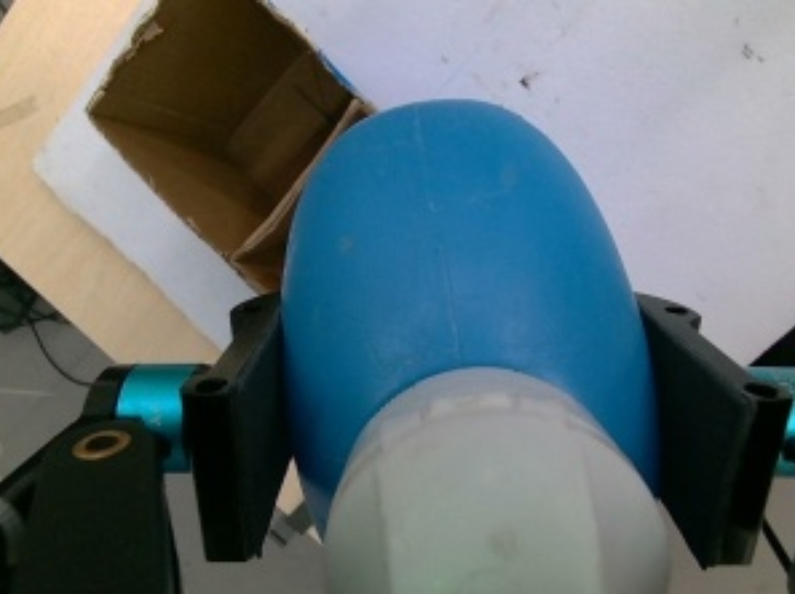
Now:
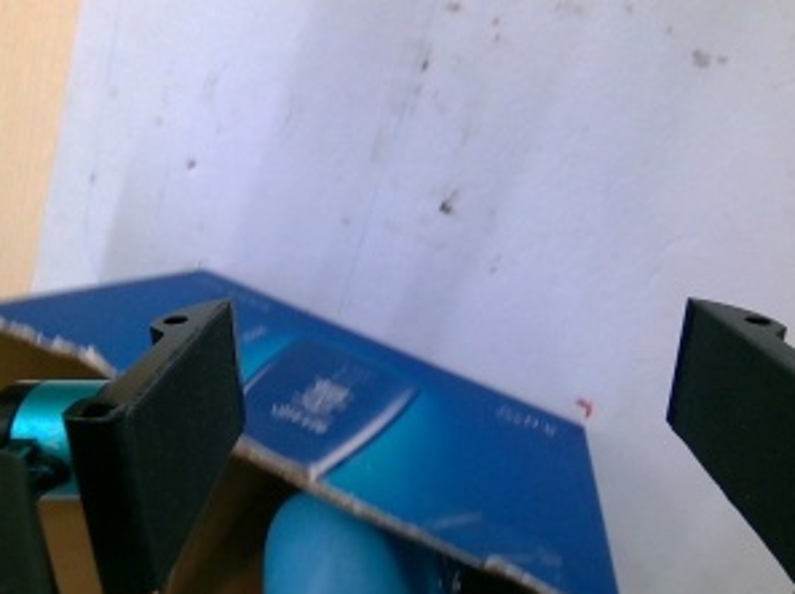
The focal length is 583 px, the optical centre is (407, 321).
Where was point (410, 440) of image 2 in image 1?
hidden
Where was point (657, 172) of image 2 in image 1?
[683, 120]
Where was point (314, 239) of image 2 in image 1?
[413, 63]
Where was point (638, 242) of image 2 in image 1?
[649, 166]
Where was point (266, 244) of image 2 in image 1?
[372, 51]
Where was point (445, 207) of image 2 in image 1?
[524, 81]
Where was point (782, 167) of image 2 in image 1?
[764, 152]
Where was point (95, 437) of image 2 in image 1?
on the gripper
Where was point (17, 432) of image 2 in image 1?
on the gripper
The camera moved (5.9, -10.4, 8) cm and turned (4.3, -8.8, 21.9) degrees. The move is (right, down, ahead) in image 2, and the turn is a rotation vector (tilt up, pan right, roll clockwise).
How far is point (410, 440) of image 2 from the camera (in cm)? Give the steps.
Match in image 1: hidden, so can't triangulate
Depth: about 23.5 cm
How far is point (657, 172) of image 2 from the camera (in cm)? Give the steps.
Match in image 1: (683, 120)
Lens distortion: small
Corrected for the turn = (683, 120) rotated by (-4.3, 8.8, -21.9) degrees = (694, 45)
Disparity in y = 45 - 172 = -127 px
Pixels from centre = 45 - 321 = -276 px
Depth = (focal length * move down - pixels from centre * move ahead) / disparity = (583 * (-10.4) - (-276) * 8) / (-127) = (-6063.2 - (-2208)) / (-127) = -3855.2 / (-127) = 30.4 cm
